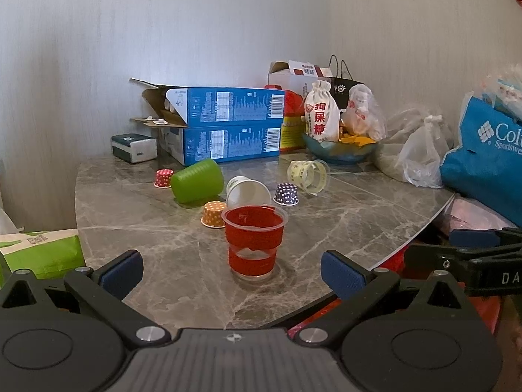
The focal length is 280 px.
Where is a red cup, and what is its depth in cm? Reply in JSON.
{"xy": [254, 229], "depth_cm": 28.1}
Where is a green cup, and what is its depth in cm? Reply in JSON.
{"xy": [199, 181], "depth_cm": 48.7}
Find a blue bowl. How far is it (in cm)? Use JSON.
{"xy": [334, 152], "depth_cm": 71.9}
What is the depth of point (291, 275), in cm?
31.8
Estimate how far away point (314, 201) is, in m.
0.524
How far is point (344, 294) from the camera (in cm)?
10.9
